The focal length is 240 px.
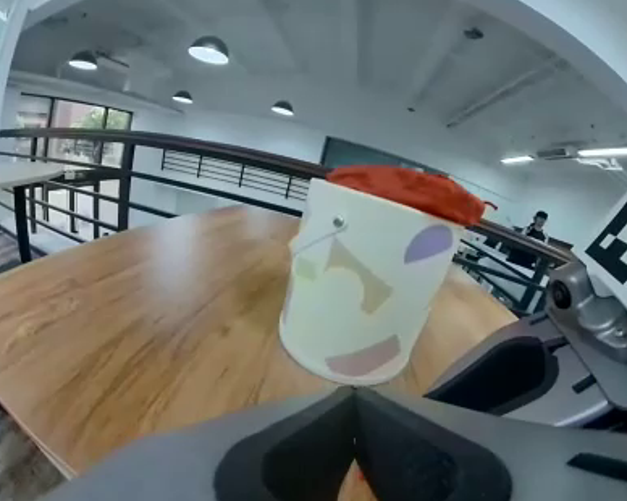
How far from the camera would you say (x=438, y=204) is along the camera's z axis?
0.592 feet

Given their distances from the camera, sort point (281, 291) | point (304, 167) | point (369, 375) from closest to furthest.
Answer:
point (369, 375) → point (281, 291) → point (304, 167)

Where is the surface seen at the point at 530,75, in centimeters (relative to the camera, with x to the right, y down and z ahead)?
(304.1, -268.3, 231.6)

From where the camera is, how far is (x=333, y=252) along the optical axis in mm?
217

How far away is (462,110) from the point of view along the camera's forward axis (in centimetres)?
461.0

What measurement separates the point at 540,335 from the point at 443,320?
1.188 ft

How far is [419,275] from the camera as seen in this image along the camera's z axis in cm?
20.4

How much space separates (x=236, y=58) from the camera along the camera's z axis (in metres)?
5.148

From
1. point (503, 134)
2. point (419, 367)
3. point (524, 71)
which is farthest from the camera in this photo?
point (503, 134)

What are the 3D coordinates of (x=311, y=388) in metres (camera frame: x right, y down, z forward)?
(-0.005, 0.141, 0.228)

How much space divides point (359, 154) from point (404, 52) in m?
2.968

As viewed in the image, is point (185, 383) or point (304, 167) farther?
point (304, 167)

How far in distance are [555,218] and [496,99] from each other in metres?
3.293

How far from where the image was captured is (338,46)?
13.152 ft

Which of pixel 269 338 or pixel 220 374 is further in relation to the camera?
pixel 269 338

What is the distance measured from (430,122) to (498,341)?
7065 millimetres

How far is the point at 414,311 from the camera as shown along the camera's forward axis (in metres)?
0.219

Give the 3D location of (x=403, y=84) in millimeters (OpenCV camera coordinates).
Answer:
(1883, -3756, 4684)

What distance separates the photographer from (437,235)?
192 mm

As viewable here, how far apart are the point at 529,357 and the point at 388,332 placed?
126mm

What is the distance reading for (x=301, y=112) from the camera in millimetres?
6125

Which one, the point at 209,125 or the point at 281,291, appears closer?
the point at 281,291

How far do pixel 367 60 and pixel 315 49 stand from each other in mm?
1081
